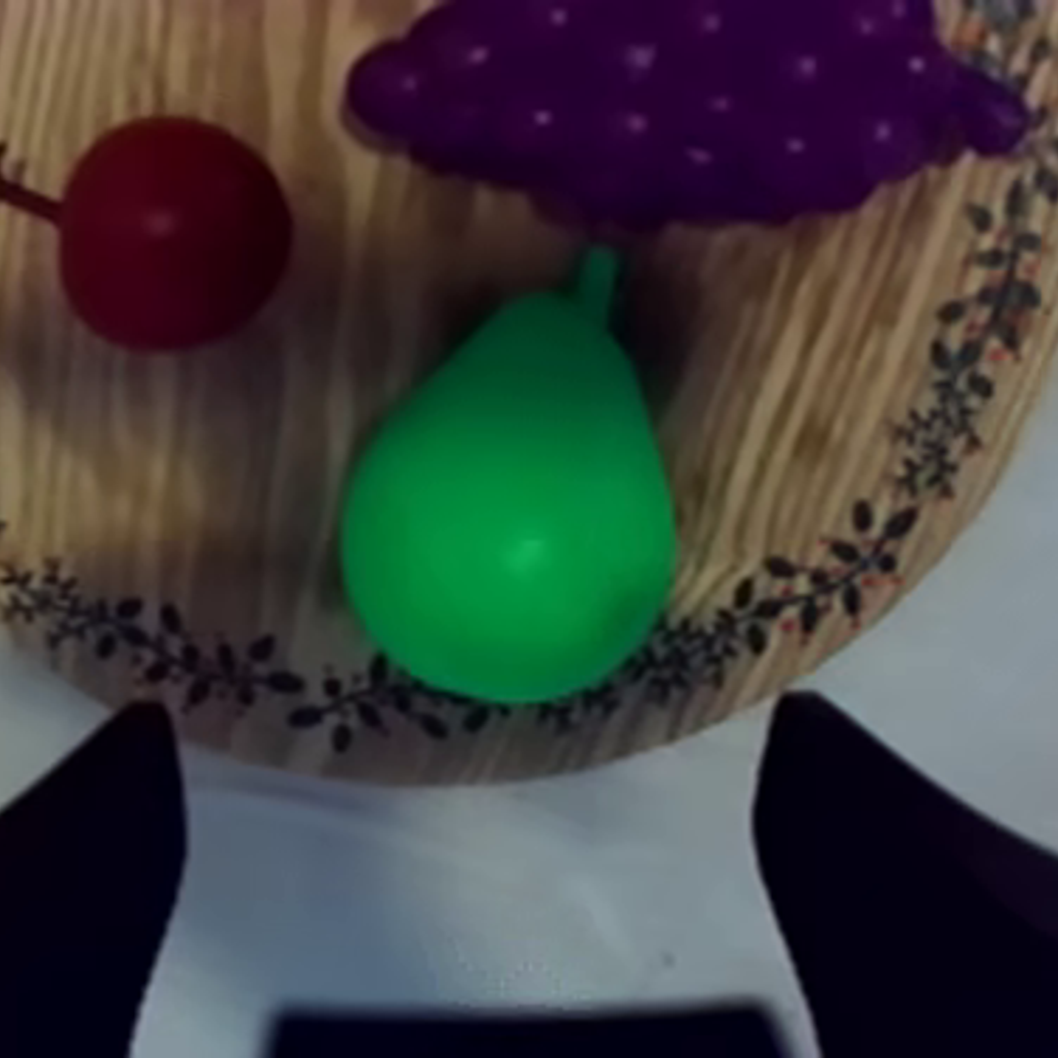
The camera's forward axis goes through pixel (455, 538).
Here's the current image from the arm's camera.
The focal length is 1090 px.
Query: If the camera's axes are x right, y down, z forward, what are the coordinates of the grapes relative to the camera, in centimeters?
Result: (4.5, -8.2, 19.1)
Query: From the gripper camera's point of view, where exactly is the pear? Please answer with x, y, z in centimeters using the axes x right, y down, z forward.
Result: (1.2, -0.4, 20.6)
